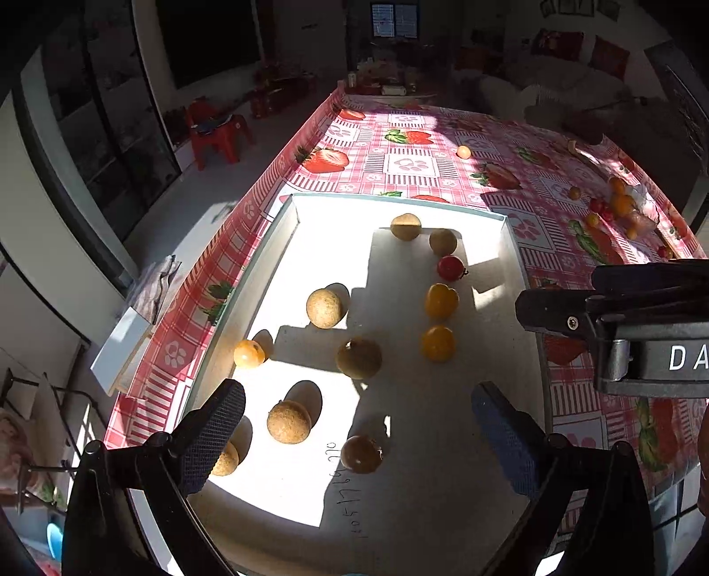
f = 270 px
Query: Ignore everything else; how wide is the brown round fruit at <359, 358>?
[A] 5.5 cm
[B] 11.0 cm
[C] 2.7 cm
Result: [C] 2.7 cm
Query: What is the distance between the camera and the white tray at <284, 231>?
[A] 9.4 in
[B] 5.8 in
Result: [A] 9.4 in
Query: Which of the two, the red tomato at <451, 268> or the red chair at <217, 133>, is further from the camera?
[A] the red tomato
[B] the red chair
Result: [B] the red chair
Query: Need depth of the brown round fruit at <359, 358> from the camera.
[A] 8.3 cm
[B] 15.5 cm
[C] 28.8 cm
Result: [B] 15.5 cm
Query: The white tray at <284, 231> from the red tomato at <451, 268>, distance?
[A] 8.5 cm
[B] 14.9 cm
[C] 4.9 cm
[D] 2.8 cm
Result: [B] 14.9 cm
